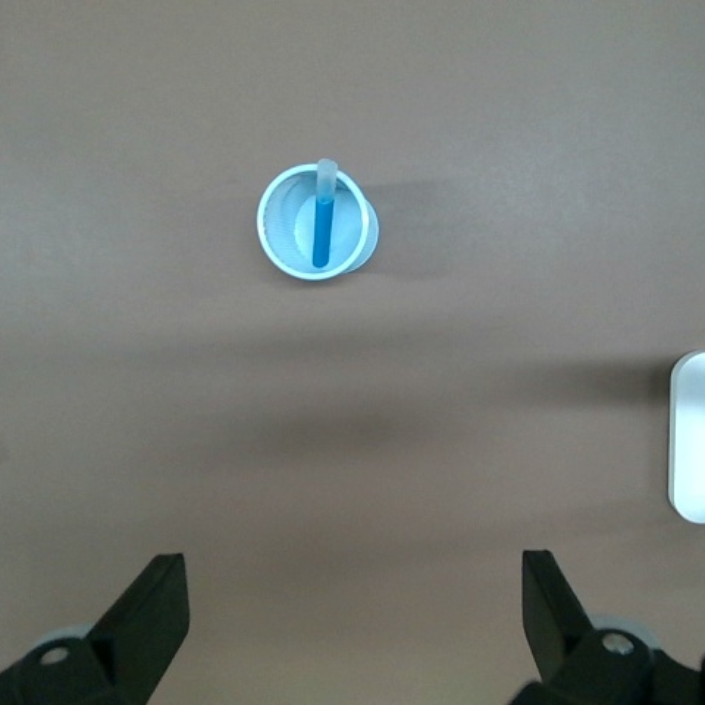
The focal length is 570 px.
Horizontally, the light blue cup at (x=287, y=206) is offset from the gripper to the left.
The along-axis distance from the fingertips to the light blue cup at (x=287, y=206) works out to 0.352 meters.
